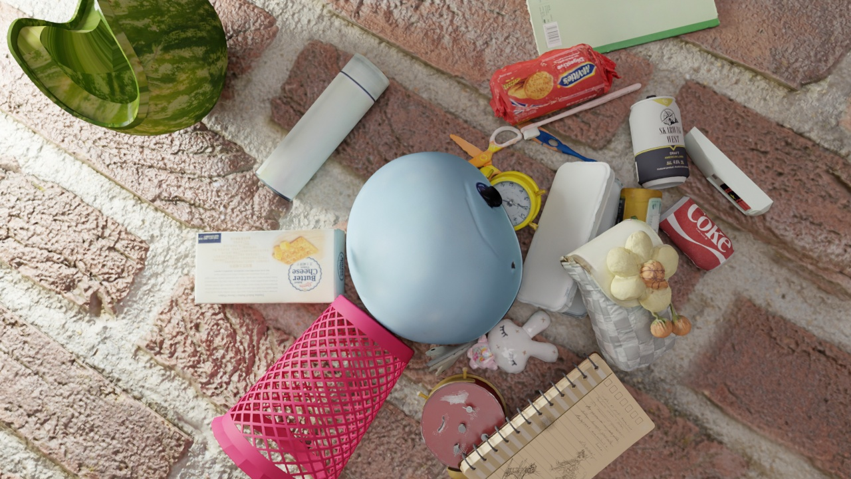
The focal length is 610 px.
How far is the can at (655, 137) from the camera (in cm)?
82.0
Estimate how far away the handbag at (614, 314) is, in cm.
72.6
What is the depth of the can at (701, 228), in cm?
80.8
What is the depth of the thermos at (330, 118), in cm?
88.2
